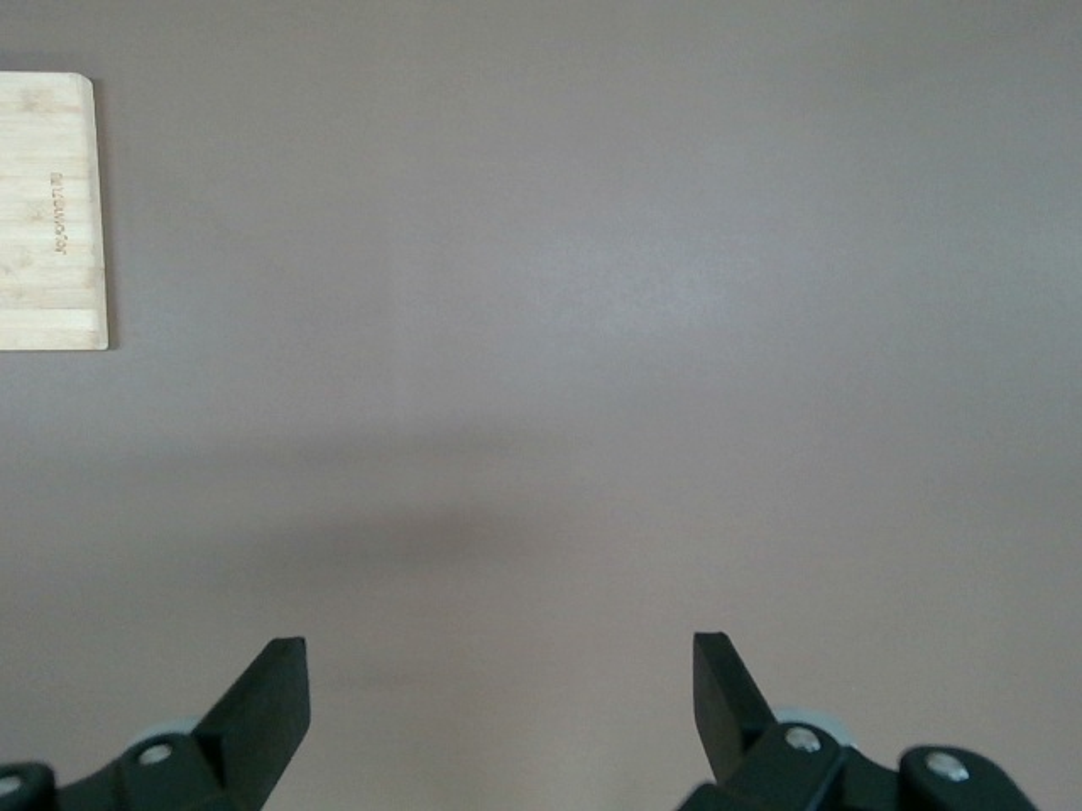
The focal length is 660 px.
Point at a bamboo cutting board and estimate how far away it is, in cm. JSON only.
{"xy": [51, 201], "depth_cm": 57.4}
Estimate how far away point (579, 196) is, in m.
0.59
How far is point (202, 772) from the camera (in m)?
0.10
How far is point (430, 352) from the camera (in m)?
0.60
